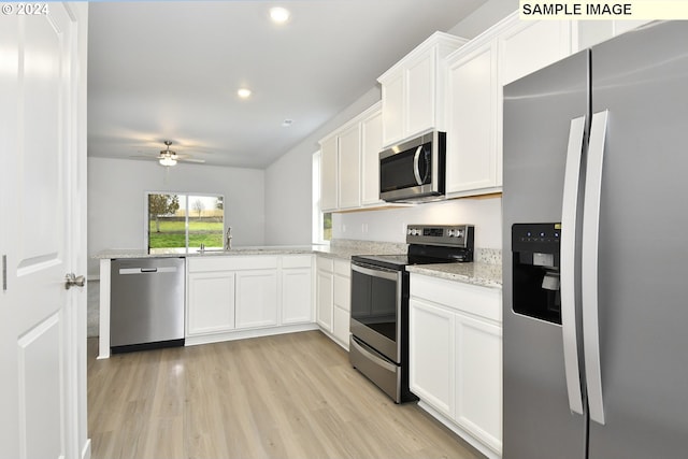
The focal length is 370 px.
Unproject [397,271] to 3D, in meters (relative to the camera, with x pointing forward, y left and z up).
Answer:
(2.39, -0.34, -0.27)

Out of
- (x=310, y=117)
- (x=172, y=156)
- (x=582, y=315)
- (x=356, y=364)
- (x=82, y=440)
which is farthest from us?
(x=172, y=156)

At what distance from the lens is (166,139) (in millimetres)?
6094

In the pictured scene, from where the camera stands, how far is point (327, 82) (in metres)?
3.72

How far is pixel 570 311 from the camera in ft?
3.90

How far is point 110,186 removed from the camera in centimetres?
775

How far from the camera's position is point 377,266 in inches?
103

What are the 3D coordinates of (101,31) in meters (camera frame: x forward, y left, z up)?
(2.76, 1.81, 1.48)

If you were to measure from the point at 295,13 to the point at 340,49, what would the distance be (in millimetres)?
601

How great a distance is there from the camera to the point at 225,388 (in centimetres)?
264

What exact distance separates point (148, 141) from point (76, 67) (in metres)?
5.11

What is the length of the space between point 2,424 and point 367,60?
321 centimetres

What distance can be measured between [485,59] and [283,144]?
15.7 feet

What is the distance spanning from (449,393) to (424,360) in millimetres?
250

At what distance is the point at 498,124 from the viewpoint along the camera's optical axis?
2.00 m

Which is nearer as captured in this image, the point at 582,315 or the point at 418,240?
the point at 582,315

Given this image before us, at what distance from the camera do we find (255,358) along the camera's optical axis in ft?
10.6

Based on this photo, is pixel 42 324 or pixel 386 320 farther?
pixel 386 320

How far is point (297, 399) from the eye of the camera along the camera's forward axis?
2475 mm

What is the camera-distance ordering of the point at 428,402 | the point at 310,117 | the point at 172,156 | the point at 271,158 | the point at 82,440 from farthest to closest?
the point at 271,158 > the point at 172,156 > the point at 310,117 > the point at 428,402 > the point at 82,440

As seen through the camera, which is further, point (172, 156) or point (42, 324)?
point (172, 156)

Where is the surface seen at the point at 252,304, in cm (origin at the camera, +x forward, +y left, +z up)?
(377, 94, -77)

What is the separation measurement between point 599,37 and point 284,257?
3121 millimetres
